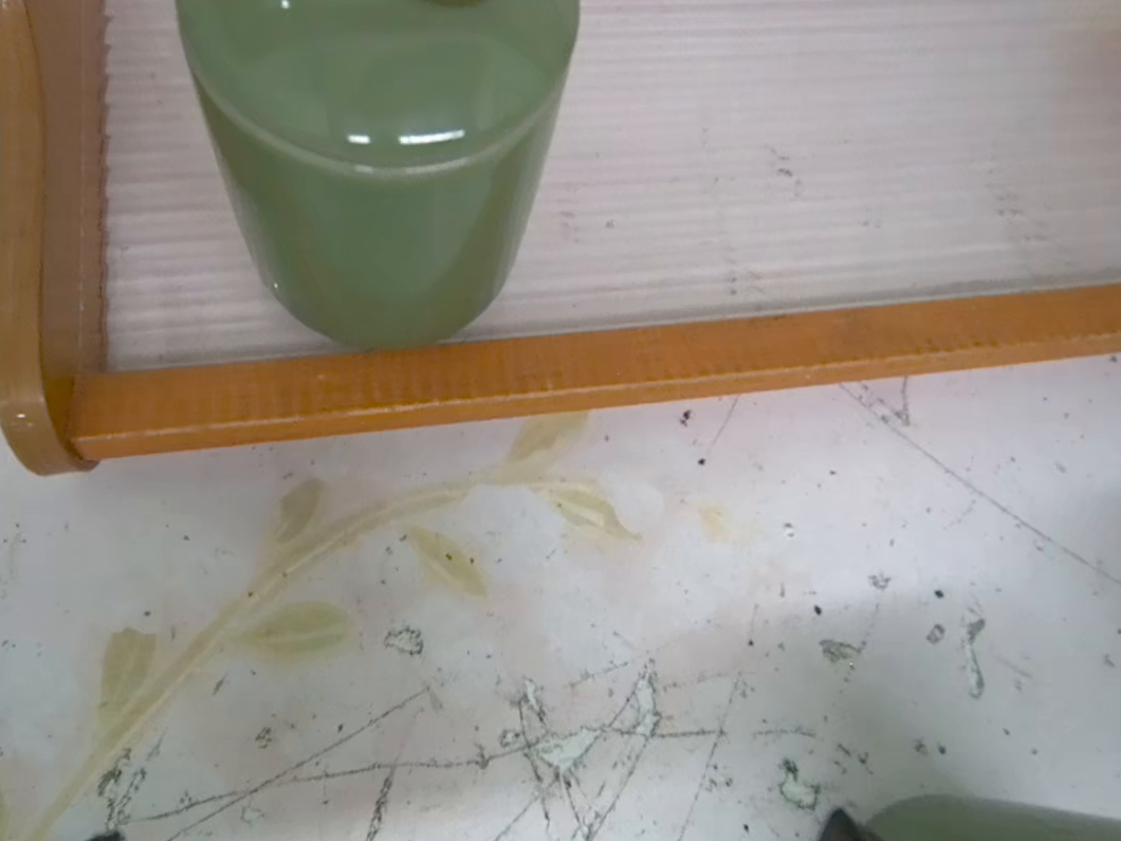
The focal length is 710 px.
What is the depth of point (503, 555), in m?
0.200
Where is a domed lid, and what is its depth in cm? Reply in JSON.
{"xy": [384, 64], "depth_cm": 11.9}
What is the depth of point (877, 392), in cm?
22.7
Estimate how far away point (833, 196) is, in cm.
24.4
